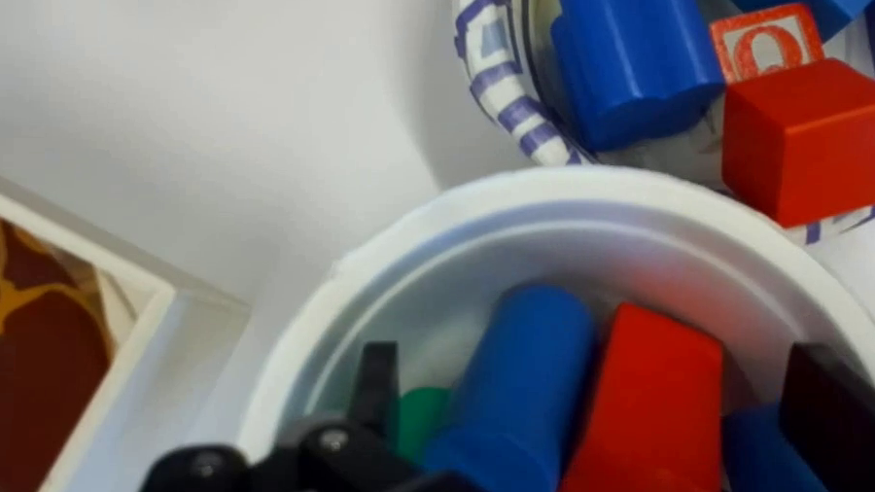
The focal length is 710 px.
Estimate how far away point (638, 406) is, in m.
0.157
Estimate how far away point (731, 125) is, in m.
0.189
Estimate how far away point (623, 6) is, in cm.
19.1
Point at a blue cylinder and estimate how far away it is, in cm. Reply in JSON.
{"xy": [522, 374], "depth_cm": 15.7}
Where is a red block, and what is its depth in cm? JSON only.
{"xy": [653, 403], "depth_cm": 15.8}
